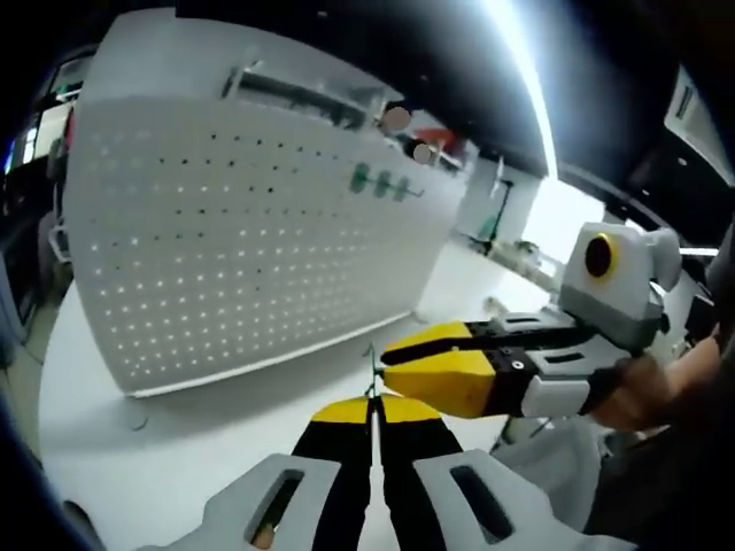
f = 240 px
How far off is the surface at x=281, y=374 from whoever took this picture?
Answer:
About 14.4 in from the camera.
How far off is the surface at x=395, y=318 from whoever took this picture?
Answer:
About 24.7 in from the camera.
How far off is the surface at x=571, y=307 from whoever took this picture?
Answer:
About 4.7 in from the camera.
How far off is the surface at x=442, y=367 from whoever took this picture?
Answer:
About 3.7 in from the camera.
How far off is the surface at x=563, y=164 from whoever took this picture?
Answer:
About 127.9 in from the camera.
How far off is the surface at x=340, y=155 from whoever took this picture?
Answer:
About 11.2 in from the camera.
